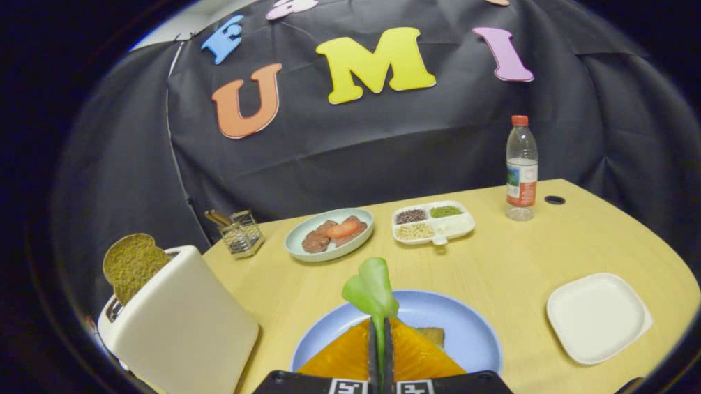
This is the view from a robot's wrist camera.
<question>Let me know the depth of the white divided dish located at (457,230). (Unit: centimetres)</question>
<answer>36.4</answer>
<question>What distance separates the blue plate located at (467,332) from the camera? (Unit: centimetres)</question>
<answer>15.7</answer>
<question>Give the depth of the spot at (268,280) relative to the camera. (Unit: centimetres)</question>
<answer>37.3</answer>
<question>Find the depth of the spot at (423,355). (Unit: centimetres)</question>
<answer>7.4</answer>
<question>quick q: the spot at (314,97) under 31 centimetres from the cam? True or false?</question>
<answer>false</answer>
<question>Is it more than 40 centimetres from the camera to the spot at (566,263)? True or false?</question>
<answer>false</answer>
